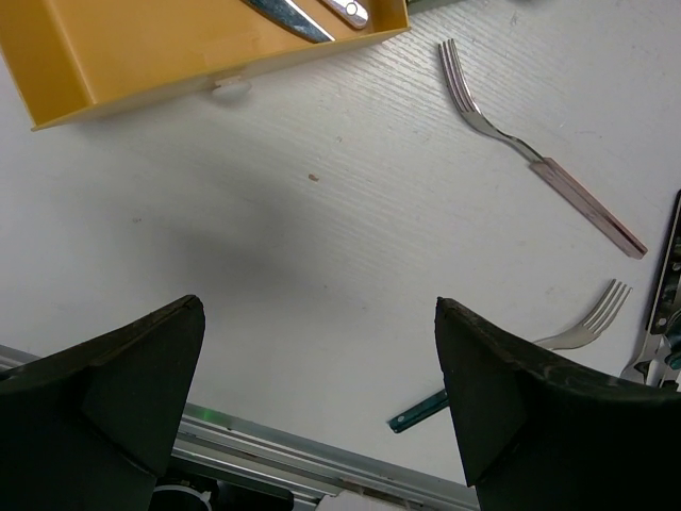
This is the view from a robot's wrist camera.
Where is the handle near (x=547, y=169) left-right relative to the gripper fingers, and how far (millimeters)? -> 149 right
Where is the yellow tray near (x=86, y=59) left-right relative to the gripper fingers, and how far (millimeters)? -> 138 left
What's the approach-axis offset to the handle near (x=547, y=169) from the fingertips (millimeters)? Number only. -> 144
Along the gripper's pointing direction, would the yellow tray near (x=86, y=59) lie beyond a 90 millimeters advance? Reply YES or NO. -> YES
